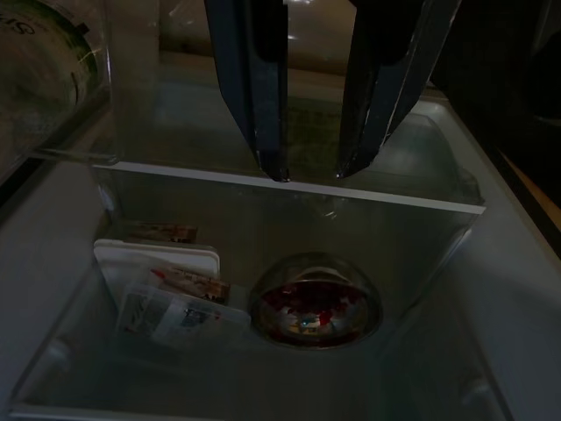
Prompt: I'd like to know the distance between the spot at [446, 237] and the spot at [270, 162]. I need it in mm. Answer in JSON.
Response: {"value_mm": 443}

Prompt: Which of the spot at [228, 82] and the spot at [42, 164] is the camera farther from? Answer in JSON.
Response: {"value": "spot at [42, 164]"}

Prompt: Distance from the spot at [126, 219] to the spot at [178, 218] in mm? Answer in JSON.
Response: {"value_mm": 62}

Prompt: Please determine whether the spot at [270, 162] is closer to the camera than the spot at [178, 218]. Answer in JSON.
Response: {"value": true}

